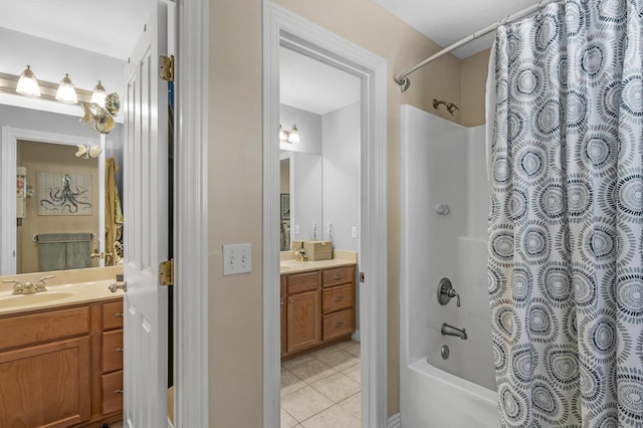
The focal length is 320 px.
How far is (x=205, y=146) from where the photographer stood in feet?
3.81

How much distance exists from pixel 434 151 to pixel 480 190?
1.78 ft

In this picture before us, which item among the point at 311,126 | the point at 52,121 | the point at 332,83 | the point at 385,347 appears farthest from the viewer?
the point at 311,126

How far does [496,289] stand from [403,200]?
0.78 meters

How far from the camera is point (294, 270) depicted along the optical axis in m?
2.90

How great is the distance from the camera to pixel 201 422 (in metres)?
1.14

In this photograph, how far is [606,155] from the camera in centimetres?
107

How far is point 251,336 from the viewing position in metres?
1.28

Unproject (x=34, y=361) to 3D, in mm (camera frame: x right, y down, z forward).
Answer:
(-1567, 804, 1726)

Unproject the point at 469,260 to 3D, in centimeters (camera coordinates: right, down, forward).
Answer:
(105, 33, 224)

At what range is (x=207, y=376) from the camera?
1154 millimetres

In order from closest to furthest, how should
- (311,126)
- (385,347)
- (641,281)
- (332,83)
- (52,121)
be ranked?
1. (641,281)
2. (385,347)
3. (52,121)
4. (332,83)
5. (311,126)

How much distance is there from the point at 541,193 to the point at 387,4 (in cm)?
137

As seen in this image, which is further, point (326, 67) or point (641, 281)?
point (326, 67)

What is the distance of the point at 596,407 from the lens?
1016 mm

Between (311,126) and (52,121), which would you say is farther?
(311,126)

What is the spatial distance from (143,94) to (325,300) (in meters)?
2.38

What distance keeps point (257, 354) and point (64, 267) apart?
5.74ft

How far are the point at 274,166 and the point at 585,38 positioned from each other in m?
1.24

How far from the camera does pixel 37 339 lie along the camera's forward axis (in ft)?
5.68

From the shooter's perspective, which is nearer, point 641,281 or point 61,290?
point 641,281

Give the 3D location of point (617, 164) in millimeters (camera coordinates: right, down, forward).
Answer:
(968, -163, 1033)

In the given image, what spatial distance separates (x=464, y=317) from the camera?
2.21 metres
